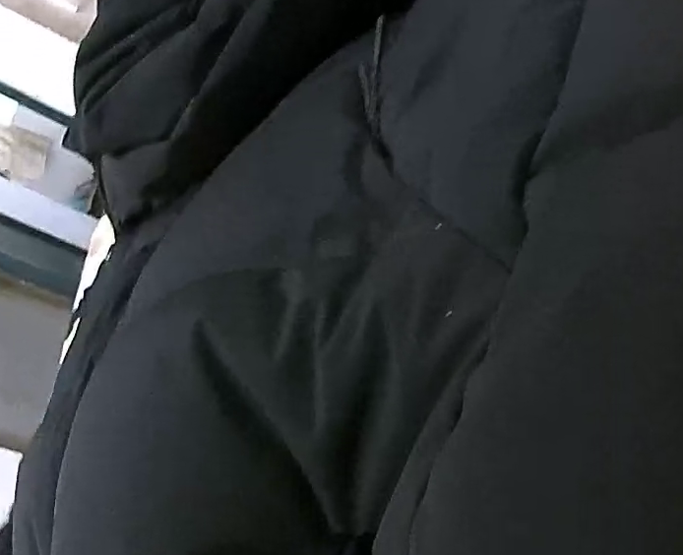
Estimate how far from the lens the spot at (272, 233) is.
About 15.9 centimetres from the camera.
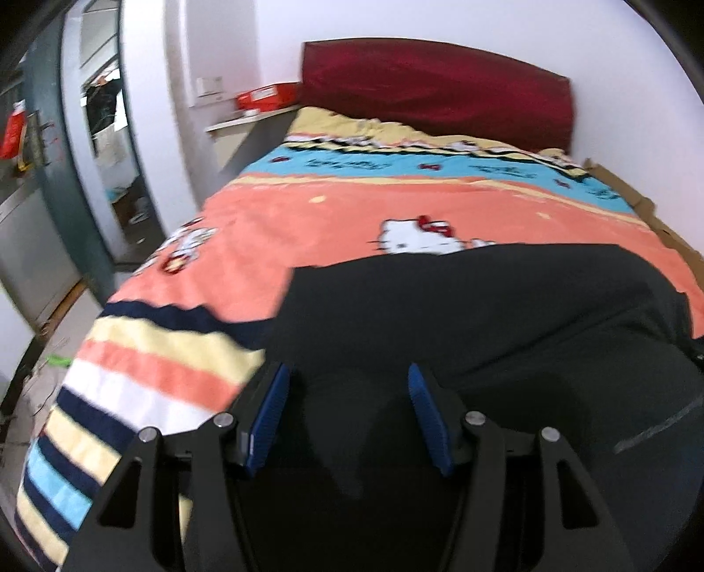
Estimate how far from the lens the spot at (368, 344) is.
About 13.8 centimetres from the camera.
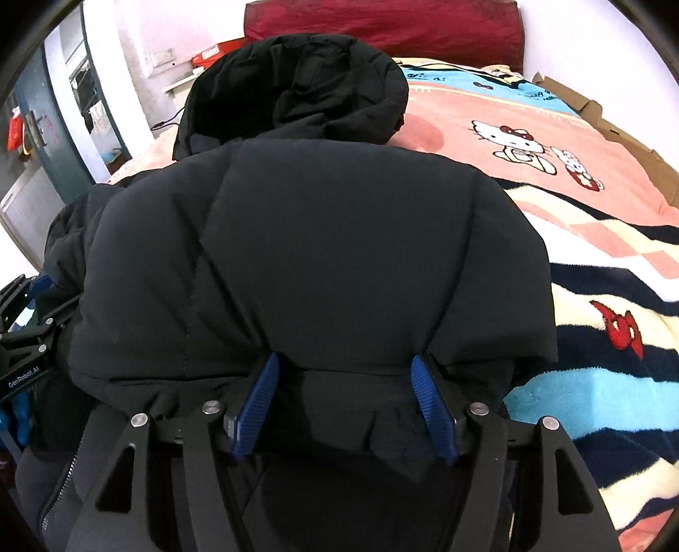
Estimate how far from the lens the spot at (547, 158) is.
About 30.0 centimetres from the camera.
